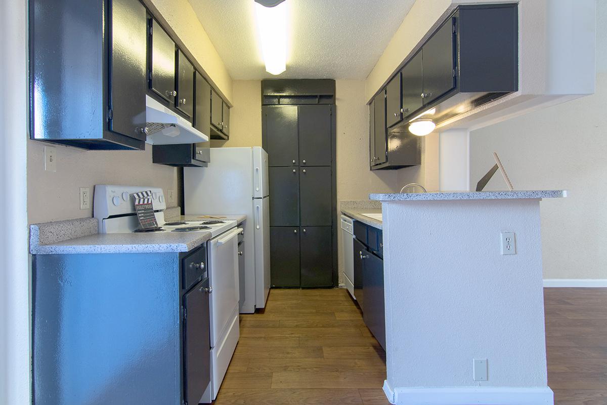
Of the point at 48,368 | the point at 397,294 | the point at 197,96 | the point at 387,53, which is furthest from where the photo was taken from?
the point at 387,53

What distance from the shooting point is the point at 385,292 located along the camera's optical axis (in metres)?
1.76

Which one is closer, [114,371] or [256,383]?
[114,371]

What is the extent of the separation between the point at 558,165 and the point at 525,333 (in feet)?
9.28

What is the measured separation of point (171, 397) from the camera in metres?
1.31

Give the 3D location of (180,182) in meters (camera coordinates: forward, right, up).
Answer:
(3.10, -1.23, 0.20)

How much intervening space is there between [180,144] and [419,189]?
2329mm

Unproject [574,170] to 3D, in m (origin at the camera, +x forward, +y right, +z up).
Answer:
(3.60, 3.15, 0.37)

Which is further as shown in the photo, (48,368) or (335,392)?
(335,392)

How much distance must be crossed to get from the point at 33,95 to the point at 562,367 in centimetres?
326

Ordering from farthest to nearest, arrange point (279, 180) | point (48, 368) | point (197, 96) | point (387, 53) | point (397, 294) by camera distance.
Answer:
point (279, 180)
point (387, 53)
point (197, 96)
point (397, 294)
point (48, 368)

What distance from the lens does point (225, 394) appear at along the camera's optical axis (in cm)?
180

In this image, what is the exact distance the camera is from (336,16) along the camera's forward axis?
101 inches

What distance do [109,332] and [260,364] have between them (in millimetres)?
1114

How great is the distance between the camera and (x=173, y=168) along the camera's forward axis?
9.62 ft

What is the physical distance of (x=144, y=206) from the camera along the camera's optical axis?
2.03 metres

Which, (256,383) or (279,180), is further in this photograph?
(279,180)

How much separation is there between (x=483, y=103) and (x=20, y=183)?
2.64 metres

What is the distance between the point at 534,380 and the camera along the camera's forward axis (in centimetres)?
167

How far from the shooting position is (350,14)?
2.53 meters

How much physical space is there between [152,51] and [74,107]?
2.40ft

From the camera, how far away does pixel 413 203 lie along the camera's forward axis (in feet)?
5.60

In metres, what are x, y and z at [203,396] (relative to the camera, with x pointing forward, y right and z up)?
(1.71, -0.55, -1.07)
